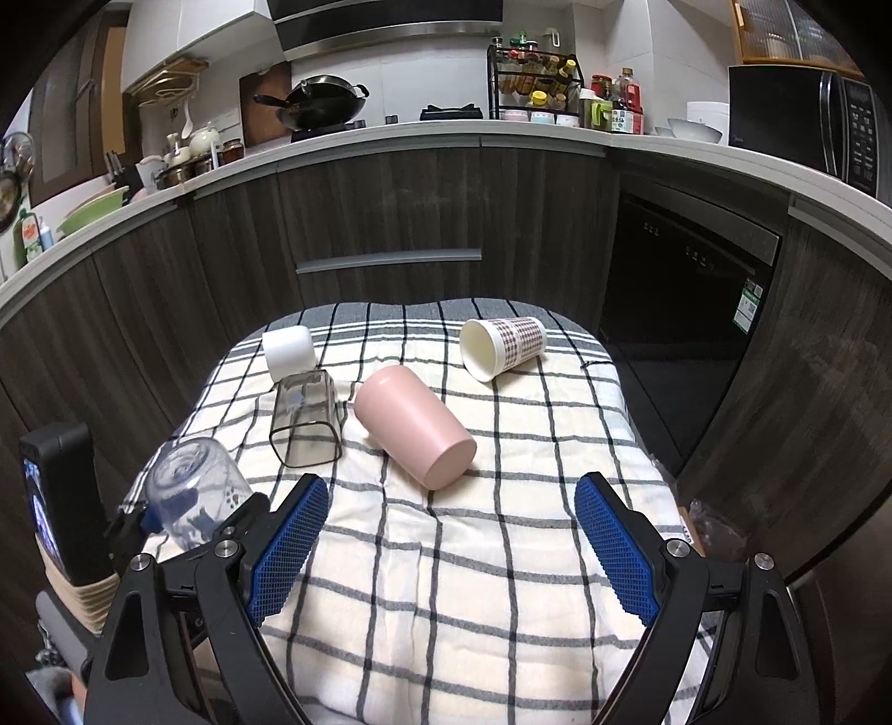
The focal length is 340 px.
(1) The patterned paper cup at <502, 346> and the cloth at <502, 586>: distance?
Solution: Approximately 24.8 centimetres.
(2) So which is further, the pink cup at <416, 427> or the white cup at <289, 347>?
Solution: The white cup.
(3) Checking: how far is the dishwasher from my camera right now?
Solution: Approximately 57.6 centimetres.
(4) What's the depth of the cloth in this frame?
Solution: Approximately 22.4 centimetres.
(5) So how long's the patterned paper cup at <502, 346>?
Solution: Approximately 10.7 centimetres.
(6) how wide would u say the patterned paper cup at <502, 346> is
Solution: Approximately 6.2 centimetres.
